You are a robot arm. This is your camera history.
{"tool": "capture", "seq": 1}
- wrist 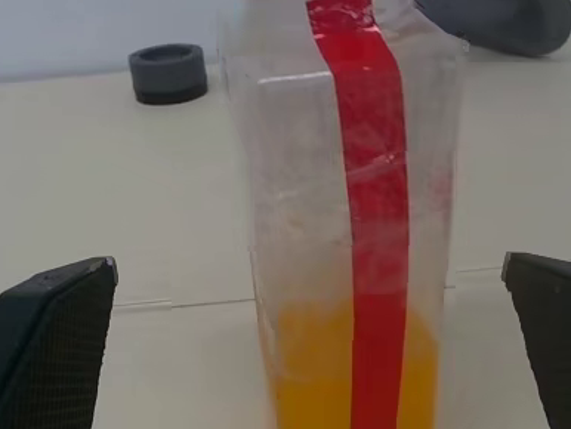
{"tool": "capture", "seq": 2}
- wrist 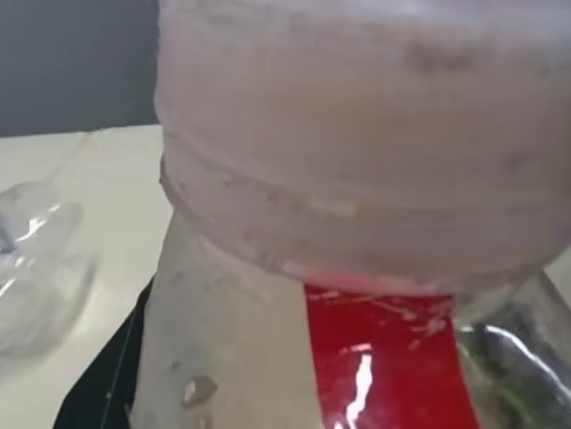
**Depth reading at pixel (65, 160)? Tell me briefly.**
Its depth is about 0.542 m.

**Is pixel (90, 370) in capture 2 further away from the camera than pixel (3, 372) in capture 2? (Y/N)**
N

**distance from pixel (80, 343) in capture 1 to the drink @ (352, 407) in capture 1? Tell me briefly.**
Around 0.083 m.

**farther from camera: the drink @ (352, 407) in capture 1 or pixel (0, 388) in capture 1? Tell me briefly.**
Farther: the drink @ (352, 407) in capture 1

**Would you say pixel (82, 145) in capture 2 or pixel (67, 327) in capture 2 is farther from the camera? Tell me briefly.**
I'd go with pixel (82, 145) in capture 2.

